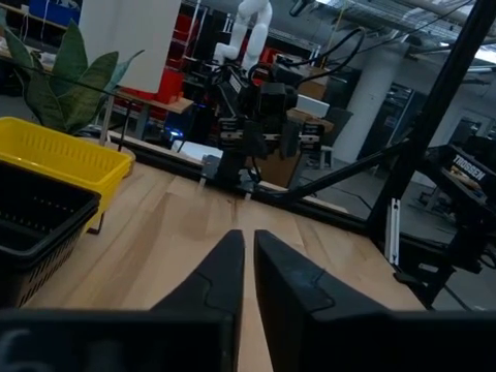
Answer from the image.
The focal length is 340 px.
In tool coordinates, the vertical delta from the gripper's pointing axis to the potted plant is 2.6 cm up.
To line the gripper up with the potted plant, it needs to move 20.5 cm left.
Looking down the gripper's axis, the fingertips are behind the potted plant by 33.3 cm.
